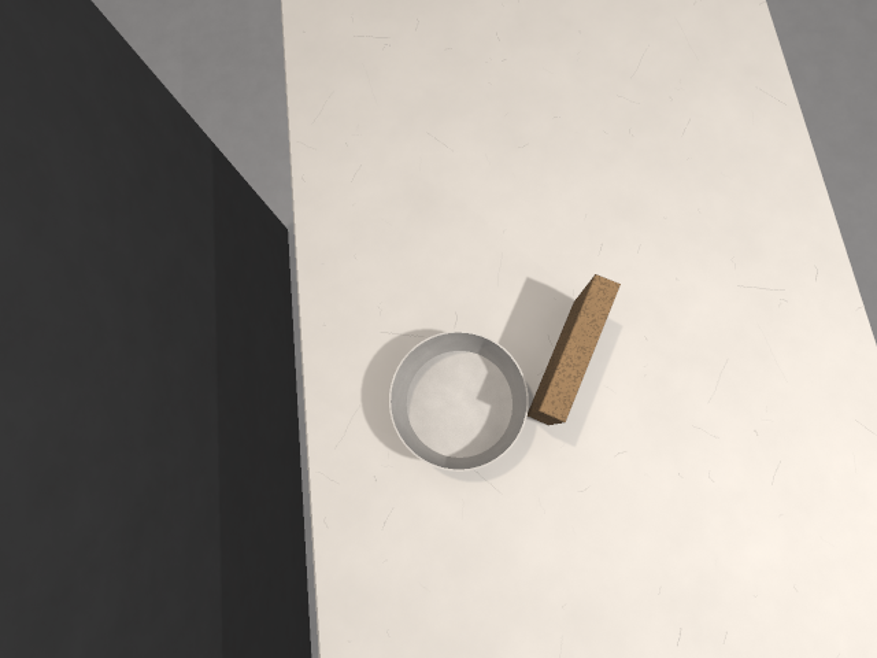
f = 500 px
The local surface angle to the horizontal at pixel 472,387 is 0 deg.
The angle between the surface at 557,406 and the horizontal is 0 deg.
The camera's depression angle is 77 deg.
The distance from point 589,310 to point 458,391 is 14 cm.
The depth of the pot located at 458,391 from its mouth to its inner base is 5 cm.
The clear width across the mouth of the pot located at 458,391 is 11 cm.
